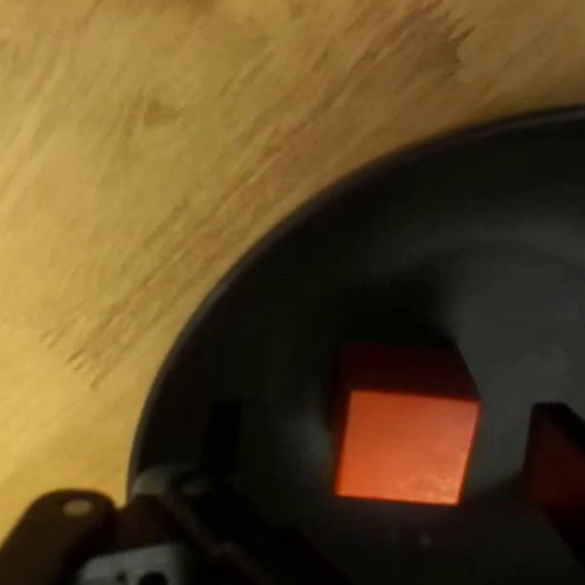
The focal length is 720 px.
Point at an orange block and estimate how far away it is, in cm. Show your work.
Position in the image: (407, 443)
Opposite edges: (402, 501), (412, 345)
Size in the image = sqrt((412 - 402)**2 + (501 - 345)**2) = 156 px
Physical size ~ 4.1 cm
Distance = focal length * physical size / size in the image = 720 * 4.1 / 156 = 18.9 cm
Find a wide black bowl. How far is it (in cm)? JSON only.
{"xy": [563, 283], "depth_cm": 18.4}
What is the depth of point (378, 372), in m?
0.178
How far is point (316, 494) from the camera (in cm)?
21.0
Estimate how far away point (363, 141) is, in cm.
17.7
